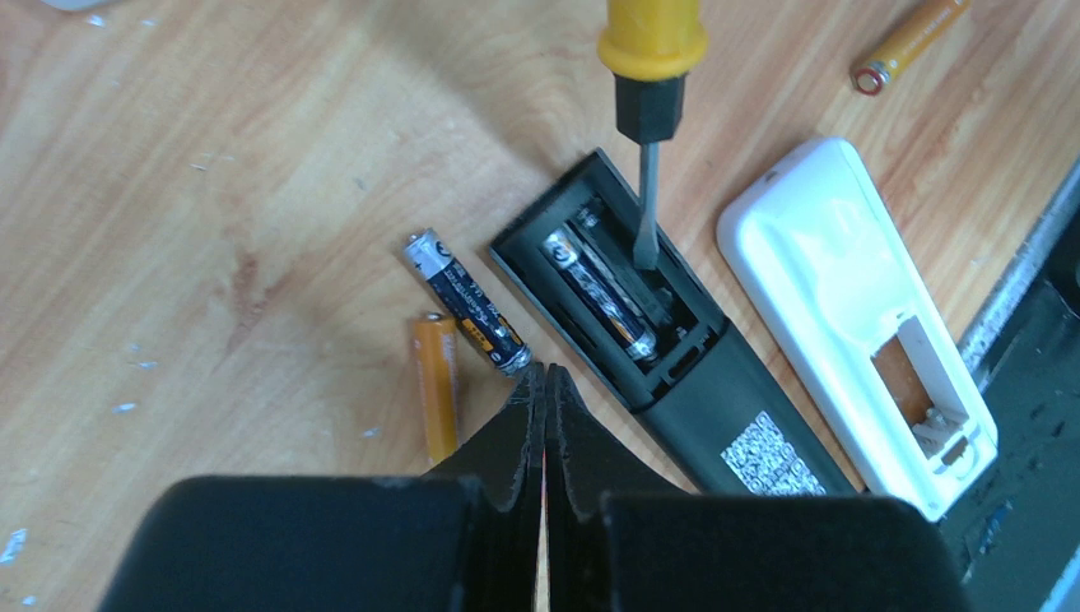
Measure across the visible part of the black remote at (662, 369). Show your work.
Actual span ~ 3.8 cm
Edges: (621, 402), (727, 318)
Apparent span = sqrt((727 - 621)**2 + (402 - 318)**2) = 135 px
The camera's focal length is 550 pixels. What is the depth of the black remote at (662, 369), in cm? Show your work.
Distance = focal length * actual span / apparent span = 550 * 3.8 / 135 = 15.5 cm
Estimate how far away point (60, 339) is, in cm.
11.8
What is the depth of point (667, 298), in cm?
14.8
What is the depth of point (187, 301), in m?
0.125
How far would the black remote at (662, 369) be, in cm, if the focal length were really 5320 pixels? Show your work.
Distance = focal length * actual span / apparent span = 5320 * 3.8 / 135 = 149.7 cm
